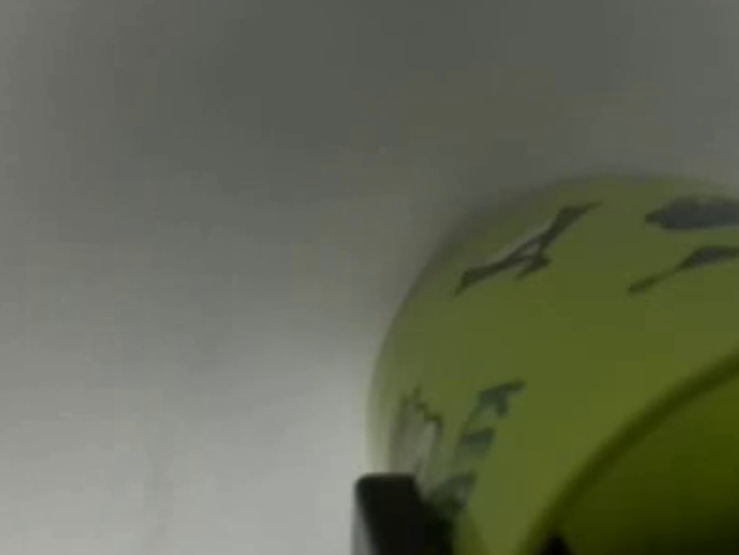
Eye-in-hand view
Question: distance from camera to the spot at column 398, row 515 in centimetres? Answer in a sentence.
Answer: The spot at column 398, row 515 has a depth from the camera of 15.6 cm.

Question: Say whether the spot at column 231, row 188 is located less than 17 cm from the camera that shot this.
Answer: no

Question: How far from the camera would you say the spot at column 83, row 378 is in centimetres? Answer in a sentence.
Answer: Measured from the camera, the spot at column 83, row 378 is 22.0 cm away.

Question: whether the spot at column 642, row 236 is farther from the viewer than the spot at column 393, row 222
Answer: no

Question: Distance of the spot at column 244, row 236 from the lens in centimetres? Answer in a sentence.
Answer: Looking through the camera, the spot at column 244, row 236 is about 21.7 cm away.

Question: Find the depth of the spot at column 70, row 211. Give it in centimetres. Answer in a sentence.
Answer: The range from the camera to the spot at column 70, row 211 is 21.4 cm.

Question: From the spot at column 393, row 222, how far is the spot at column 83, row 378 in centimetres? Answer in a sentence.
Answer: The actual distance between the spot at column 393, row 222 and the spot at column 83, row 378 is close to 5.7 cm.

